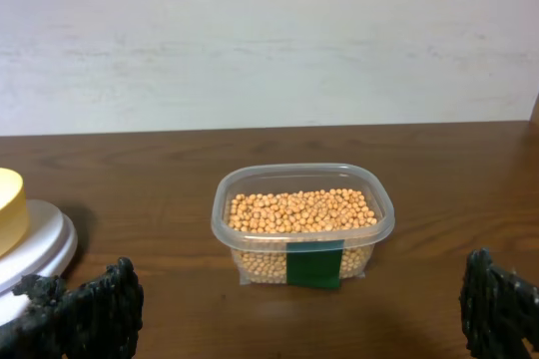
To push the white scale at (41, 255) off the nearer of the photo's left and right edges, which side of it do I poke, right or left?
Right
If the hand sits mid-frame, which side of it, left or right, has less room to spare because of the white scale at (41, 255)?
Left
